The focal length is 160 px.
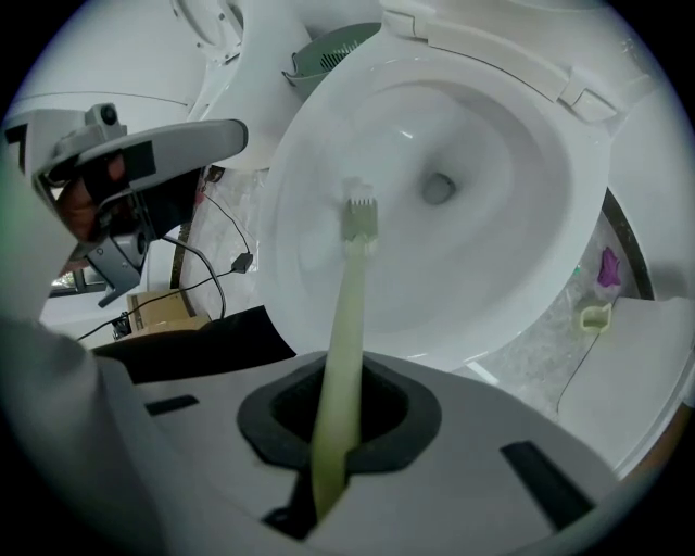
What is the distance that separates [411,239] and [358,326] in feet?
0.844

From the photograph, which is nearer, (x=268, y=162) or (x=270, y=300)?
(x=270, y=300)

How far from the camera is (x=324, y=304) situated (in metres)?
0.216

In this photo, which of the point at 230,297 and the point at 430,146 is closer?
the point at 430,146

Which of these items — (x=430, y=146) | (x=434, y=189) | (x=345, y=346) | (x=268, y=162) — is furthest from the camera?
(x=268, y=162)

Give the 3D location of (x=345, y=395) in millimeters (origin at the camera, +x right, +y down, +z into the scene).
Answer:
(-1, 60, 69)

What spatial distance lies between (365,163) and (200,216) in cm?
141.2

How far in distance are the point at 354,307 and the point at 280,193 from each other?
155 millimetres

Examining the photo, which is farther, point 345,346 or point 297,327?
point 297,327

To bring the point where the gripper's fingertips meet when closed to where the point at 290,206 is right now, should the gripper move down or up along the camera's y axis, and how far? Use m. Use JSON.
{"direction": "up", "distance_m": 0.133}

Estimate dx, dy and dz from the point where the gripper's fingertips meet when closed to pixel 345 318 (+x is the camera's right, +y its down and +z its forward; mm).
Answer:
(6, -24, -4)

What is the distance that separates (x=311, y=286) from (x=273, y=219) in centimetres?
10.1

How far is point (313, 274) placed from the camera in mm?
250

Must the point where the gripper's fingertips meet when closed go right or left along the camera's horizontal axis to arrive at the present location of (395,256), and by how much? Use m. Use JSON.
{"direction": "right", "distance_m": 0.096}

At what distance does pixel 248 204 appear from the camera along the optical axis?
2.475 feet

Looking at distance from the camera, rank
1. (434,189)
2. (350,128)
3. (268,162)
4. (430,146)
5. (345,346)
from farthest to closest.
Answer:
(268,162), (434,189), (430,146), (350,128), (345,346)

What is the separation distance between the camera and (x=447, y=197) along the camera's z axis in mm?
323

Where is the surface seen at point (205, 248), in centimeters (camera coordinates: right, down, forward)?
(-101.4, -17.7, 95.2)

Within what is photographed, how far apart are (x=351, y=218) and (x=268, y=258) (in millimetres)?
147

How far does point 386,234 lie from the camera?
0.310 m

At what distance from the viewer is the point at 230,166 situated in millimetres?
544

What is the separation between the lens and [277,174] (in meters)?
0.168

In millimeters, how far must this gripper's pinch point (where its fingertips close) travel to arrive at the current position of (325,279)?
156

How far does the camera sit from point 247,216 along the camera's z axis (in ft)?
2.493

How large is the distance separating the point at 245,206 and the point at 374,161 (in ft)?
2.603

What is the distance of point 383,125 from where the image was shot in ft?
0.713

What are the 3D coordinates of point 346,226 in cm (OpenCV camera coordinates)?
(-0.1, -7.7, 26.4)
